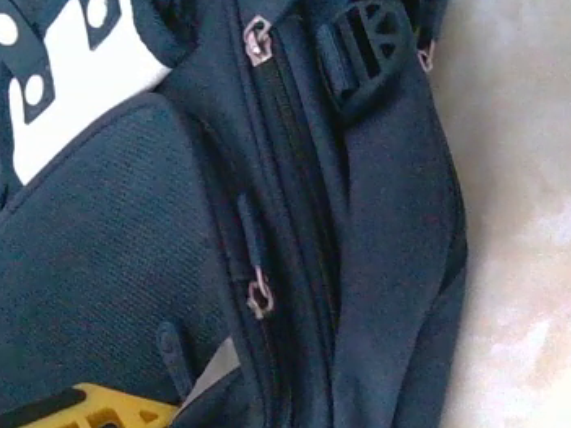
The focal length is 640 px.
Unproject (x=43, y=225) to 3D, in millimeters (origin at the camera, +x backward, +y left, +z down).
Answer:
(-276, 104, 5)

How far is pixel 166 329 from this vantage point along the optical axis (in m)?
0.219

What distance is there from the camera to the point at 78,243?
25.8 centimetres

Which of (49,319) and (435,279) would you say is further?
(49,319)

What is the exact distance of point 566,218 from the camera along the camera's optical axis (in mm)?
199

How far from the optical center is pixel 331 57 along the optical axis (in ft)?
0.674

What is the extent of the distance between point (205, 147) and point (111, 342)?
85 millimetres

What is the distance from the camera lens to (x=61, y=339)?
26.3cm

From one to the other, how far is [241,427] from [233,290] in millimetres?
42

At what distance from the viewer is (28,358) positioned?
278mm

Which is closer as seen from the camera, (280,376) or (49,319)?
(280,376)

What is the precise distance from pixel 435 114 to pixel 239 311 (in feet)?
0.278

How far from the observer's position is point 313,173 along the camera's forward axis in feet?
0.658

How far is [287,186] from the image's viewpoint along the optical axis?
20.0cm

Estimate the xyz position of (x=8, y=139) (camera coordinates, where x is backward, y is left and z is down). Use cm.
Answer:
(-31.2, 13.3, -3.6)

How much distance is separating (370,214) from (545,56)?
3.29 inches

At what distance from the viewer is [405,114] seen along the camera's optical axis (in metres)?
0.194

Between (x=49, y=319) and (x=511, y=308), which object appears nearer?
(x=511, y=308)

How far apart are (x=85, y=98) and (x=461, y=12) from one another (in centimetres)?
15.3

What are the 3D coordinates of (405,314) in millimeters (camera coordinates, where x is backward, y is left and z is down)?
(-186, -35, 30)
